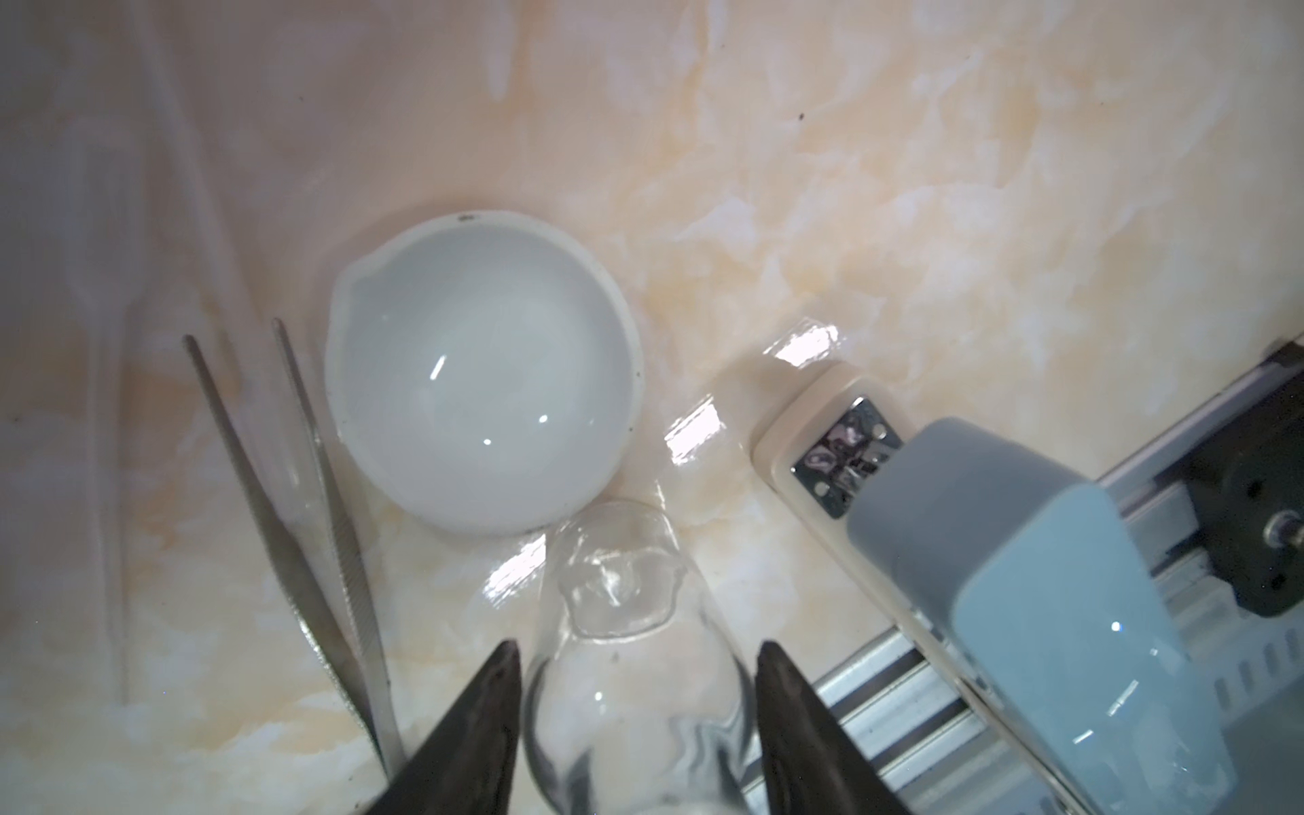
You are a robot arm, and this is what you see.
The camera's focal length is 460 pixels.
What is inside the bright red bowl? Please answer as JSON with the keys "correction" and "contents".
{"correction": "The bowl is white, not red.", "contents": "It looks empty, with only light reflections inside."}
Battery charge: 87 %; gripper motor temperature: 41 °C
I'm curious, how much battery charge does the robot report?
The robot reports a battery charge of 87 %.
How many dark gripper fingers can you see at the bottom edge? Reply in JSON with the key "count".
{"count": 2}
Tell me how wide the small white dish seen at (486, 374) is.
6.7 centimetres.
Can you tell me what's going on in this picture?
A robot gripper is over a shiny marbled surface with a clear glass-like vessel between its fingers, near a white bowl, metal tweezers, translucent plastic pieces, and a light blue and grey device.
